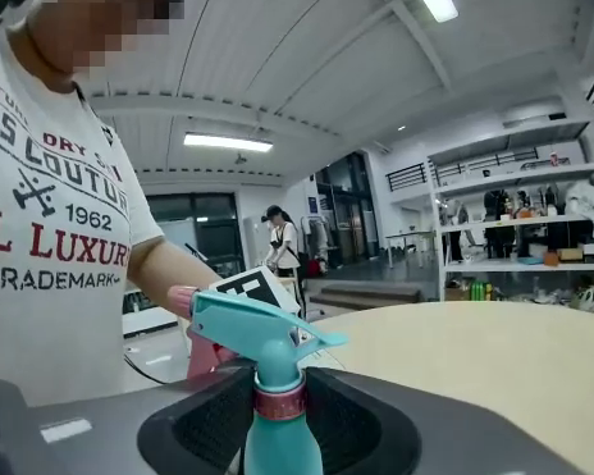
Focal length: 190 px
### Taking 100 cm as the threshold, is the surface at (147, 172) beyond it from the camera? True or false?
True.

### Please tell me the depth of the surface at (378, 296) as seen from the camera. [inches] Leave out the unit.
106.9

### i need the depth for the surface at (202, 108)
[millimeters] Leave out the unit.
1900

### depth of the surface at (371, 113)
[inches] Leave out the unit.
107.7

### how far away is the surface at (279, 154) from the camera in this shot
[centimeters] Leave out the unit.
363.4

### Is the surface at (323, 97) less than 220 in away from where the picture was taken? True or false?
True.

